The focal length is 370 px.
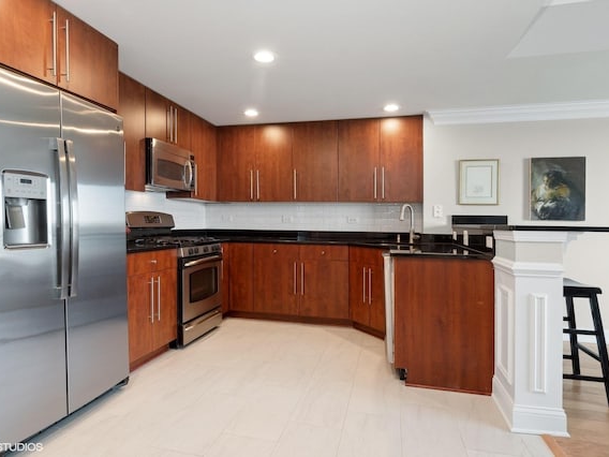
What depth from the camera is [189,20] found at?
80.5 inches

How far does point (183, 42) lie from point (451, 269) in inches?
88.4

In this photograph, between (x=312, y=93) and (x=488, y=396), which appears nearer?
(x=488, y=396)

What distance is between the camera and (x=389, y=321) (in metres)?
2.74

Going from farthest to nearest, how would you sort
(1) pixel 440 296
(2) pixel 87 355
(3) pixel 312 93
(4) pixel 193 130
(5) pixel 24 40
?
(4) pixel 193 130
(3) pixel 312 93
(1) pixel 440 296
(2) pixel 87 355
(5) pixel 24 40

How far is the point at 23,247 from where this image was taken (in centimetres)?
166

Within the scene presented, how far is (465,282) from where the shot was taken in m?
2.38

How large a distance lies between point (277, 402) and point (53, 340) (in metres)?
1.29

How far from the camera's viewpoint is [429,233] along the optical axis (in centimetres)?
393

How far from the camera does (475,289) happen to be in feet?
7.75

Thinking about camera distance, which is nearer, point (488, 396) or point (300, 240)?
point (488, 396)

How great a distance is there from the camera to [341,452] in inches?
70.1

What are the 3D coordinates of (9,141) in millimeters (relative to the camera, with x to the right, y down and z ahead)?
(-1318, -390, 1606)

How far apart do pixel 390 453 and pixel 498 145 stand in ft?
10.4

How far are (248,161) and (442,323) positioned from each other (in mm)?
2865

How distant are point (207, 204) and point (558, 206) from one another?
3.91 m

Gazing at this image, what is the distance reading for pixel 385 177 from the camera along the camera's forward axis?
13.1 ft

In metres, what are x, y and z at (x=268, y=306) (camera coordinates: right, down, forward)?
(-0.40, 0.86, 4.06)

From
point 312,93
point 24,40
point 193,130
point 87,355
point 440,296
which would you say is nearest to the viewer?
point 24,40

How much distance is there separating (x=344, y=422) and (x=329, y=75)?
7.88ft

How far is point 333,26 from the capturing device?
2111 millimetres

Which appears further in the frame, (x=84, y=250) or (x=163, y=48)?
(x=163, y=48)

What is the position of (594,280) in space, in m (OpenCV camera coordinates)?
(2.78, 0.50, 3.57)
